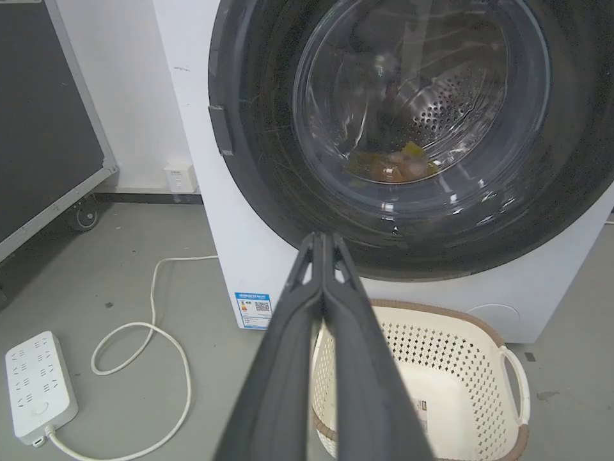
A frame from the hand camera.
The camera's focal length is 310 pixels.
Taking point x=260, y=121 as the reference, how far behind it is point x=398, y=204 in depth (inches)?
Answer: around 3.2 in
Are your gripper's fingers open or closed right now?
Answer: My gripper's fingers look closed, with their tips together.
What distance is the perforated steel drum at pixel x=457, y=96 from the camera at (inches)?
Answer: around 15.0 in
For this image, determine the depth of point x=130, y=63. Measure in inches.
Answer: around 36.6 in
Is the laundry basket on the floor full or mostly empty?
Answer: Mostly empty
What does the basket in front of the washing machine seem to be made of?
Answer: It seems to be made of plastic.
